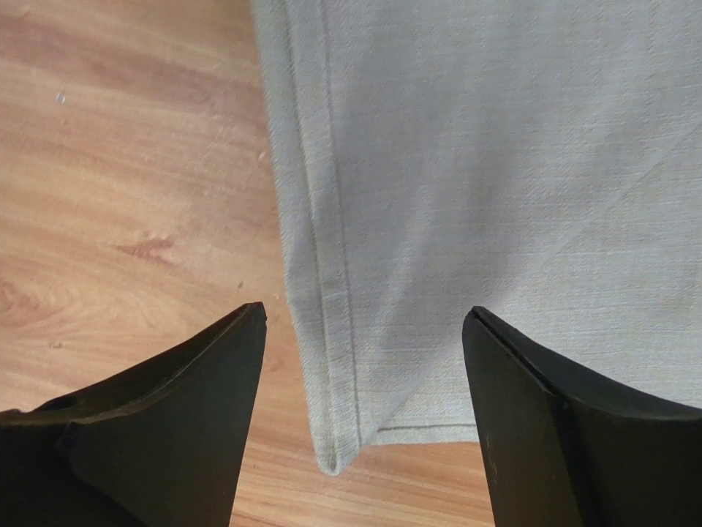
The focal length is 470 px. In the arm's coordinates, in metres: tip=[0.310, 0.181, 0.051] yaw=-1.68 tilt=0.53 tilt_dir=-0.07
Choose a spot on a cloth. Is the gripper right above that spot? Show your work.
Cloth: pixel (556, 158)
Going straight down, the gripper lands at: (365, 272)
Error right in the picture ≈ 0.068 m
Error up in the picture ≈ 0.044 m
Picture right, in the arm's axes = (cos(yaw), sin(yaw)) = (cos(-1.68), sin(-1.68)) = (-0.109, -0.994)
Picture up, in the arm's axes = (-sin(yaw), cos(yaw)) = (0.994, -0.109)
Move = error right * picture right + error up * picture up = 0.068 * (-0.109, -0.994) + 0.044 * (0.994, -0.109) = (0.036, -0.072) m
Target = tip + move = (0.310, 0.181) + (0.036, -0.072) = (0.346, 0.109) m
Distance to move = sqrt(0.036^2 + (-0.072)^2) = 0.080 m
Lined up (within 0.02 m)? 0.080 >= 0.02, so no
